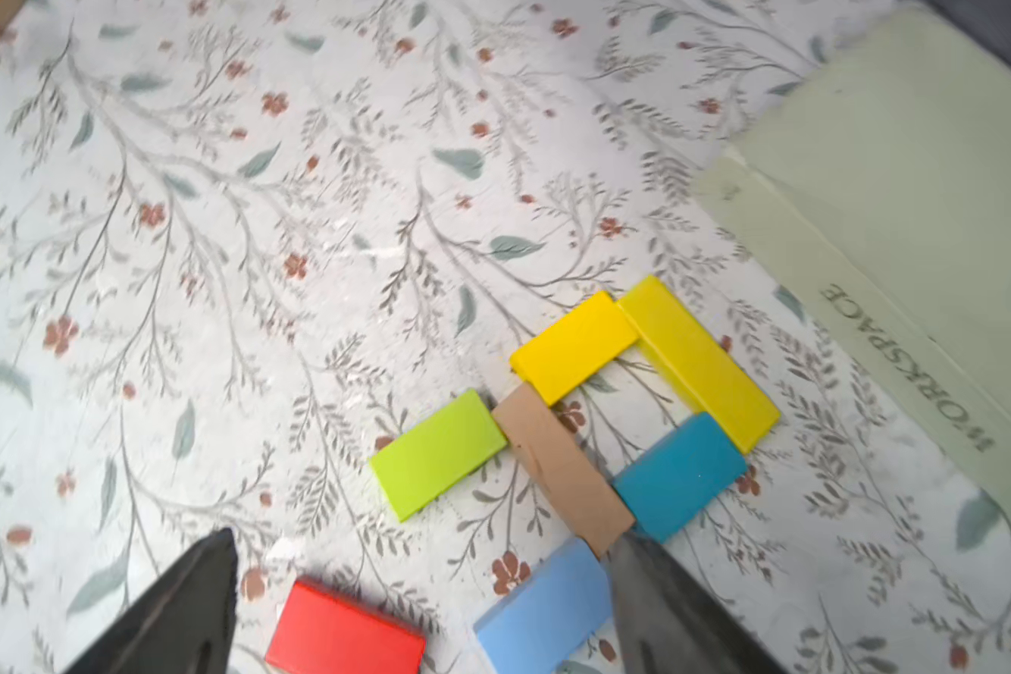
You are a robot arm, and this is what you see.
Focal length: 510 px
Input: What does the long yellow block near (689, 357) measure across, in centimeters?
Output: 3.3 cm
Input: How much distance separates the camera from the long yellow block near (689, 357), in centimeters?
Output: 26.3 cm
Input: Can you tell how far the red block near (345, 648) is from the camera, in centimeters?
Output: 21.1 cm
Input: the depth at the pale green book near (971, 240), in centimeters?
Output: 26.5 cm
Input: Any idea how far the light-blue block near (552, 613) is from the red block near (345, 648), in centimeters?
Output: 8.9 cm
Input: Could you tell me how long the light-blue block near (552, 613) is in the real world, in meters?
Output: 0.060 m
